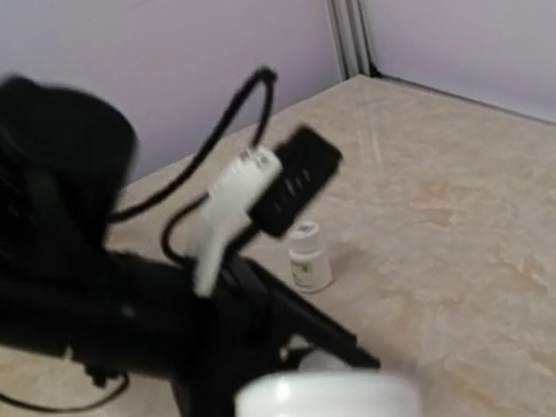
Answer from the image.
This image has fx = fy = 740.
Q: The surface at (170, 25) — depth, in mm? Reply in plain English.
A: The camera is 859 mm from the surface at (170, 25).
Q: The surface at (527, 410) — depth, in mm? Reply in plain English.
A: The camera is 424 mm from the surface at (527, 410).
Q: The surface at (118, 298) — depth, in mm? Reply in plain English.
A: The camera is 331 mm from the surface at (118, 298).
Q: The surface at (409, 362) — depth, in mm? Reply in plain English.
A: The camera is 486 mm from the surface at (409, 362).
